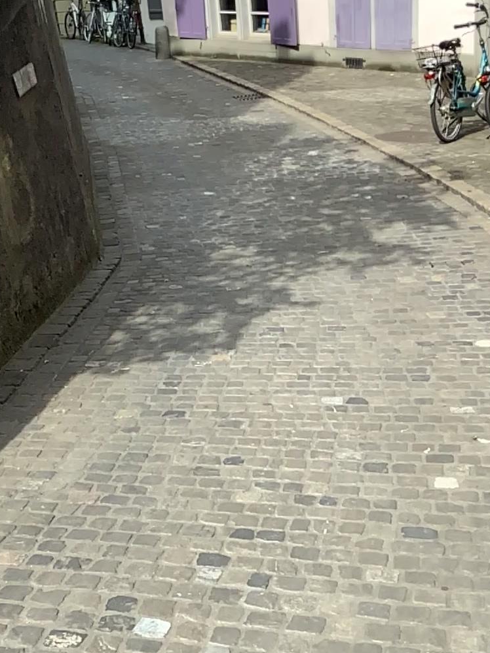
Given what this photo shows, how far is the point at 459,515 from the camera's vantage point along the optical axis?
3348mm

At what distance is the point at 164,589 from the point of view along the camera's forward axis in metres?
2.92

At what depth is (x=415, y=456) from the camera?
3818 mm

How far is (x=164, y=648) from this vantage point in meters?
2.63

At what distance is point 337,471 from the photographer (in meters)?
3.71

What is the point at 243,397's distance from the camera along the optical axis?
176 inches

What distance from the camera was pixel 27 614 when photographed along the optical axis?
2794 millimetres

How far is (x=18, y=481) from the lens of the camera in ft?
12.0

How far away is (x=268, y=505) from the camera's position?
11.3 feet
